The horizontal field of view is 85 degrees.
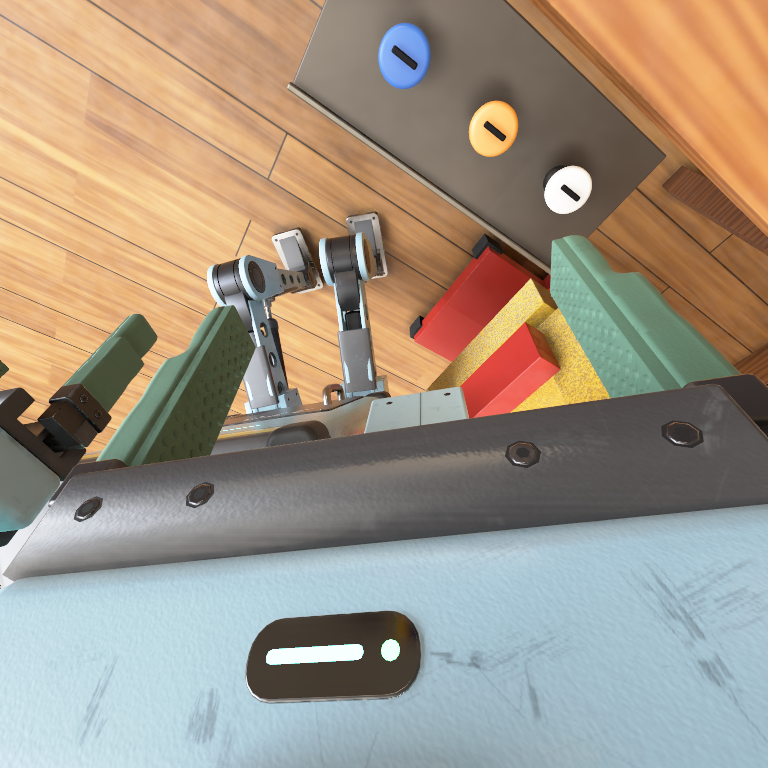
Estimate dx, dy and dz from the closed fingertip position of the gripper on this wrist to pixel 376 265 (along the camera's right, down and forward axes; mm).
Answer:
(-23, -308, 1046)

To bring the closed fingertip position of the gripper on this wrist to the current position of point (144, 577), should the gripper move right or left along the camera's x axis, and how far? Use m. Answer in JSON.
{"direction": "left", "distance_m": 0.035}

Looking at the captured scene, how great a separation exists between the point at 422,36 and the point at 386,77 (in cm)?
3.6

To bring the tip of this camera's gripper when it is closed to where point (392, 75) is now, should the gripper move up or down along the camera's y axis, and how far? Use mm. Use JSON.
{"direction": "up", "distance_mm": 208}

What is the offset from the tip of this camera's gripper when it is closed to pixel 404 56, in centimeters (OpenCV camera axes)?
(1.3, -21.5, 16.5)

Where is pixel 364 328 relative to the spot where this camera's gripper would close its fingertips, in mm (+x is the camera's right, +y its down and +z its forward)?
(-41, -80, 682)

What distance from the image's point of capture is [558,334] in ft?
2.497

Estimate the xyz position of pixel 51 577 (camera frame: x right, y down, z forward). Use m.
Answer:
(-0.049, 0.029, 0.062)

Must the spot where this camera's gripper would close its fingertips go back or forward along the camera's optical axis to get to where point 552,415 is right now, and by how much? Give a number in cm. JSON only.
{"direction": "back", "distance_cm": 8.6}

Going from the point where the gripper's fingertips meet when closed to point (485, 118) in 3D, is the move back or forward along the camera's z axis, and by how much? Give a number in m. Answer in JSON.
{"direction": "forward", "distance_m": 0.192}

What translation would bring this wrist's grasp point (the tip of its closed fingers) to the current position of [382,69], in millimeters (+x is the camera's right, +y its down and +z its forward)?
(-3, -212, 173)

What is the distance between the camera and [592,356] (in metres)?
0.112

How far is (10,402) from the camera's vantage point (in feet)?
0.620

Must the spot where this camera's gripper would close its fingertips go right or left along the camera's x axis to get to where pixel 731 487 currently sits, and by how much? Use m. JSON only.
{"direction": "right", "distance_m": 0.039}

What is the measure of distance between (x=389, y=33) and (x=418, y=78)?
0.035m

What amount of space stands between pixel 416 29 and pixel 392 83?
3.7cm

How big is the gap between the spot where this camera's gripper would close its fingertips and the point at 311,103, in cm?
30.6

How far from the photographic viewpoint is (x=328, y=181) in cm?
114.2

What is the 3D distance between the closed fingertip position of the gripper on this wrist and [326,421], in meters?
0.297

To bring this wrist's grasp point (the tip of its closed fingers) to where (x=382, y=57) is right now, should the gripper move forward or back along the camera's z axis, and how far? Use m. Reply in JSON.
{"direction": "forward", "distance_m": 0.168}
